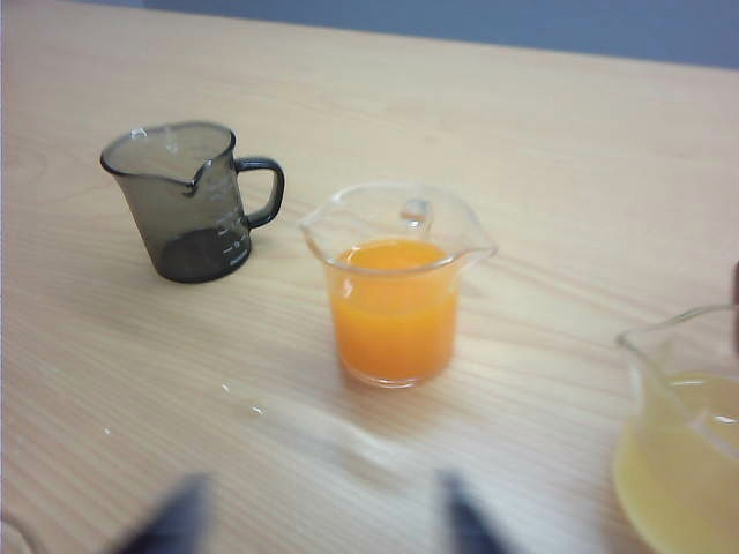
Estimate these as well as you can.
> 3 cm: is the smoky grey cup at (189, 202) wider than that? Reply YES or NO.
YES
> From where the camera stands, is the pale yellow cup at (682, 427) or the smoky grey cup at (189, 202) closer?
pale yellow cup
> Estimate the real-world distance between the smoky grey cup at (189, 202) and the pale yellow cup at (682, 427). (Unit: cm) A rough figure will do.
21
